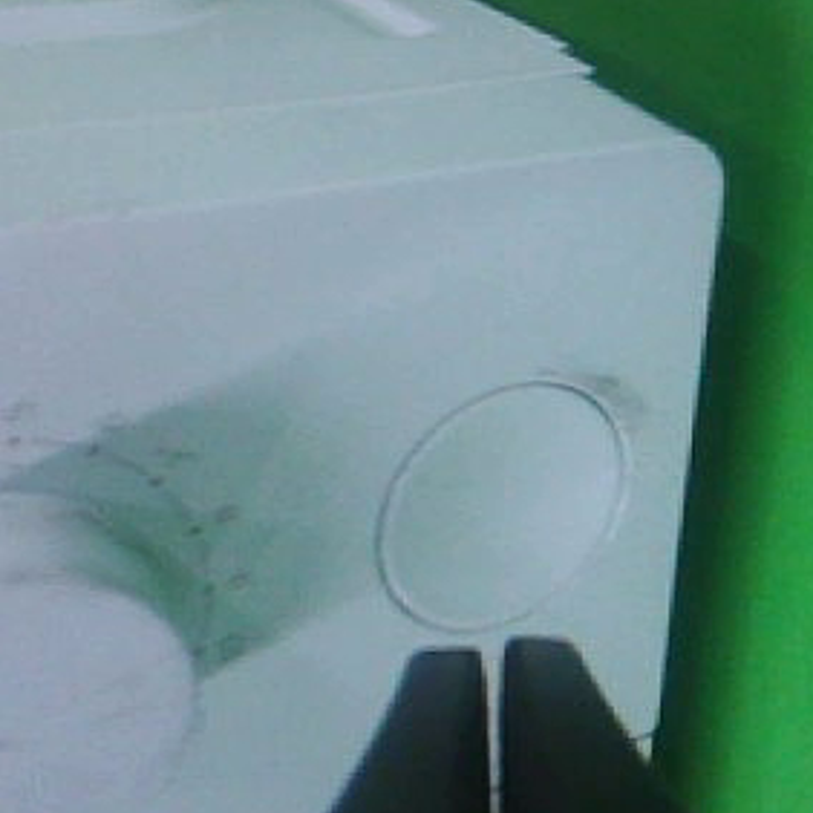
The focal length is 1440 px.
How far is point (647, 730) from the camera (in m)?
0.21
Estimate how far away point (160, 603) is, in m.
0.15
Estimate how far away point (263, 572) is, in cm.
16.7
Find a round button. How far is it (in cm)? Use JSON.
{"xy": [505, 500], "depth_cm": 18.0}
